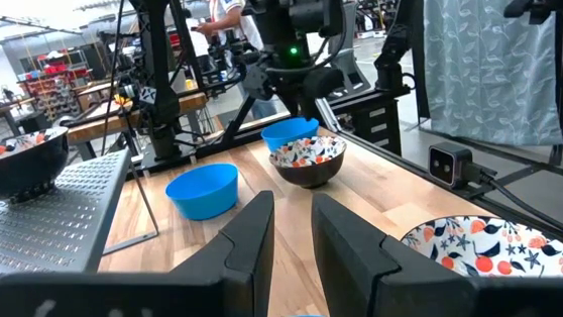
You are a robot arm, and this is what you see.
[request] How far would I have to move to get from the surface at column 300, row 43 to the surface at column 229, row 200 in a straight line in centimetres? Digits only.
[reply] 27.5
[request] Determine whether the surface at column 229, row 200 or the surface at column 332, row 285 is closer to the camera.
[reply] surface at column 332, row 285
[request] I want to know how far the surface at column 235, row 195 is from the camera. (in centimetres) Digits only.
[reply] 56.0
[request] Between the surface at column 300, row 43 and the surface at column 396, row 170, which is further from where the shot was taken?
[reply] surface at column 396, row 170
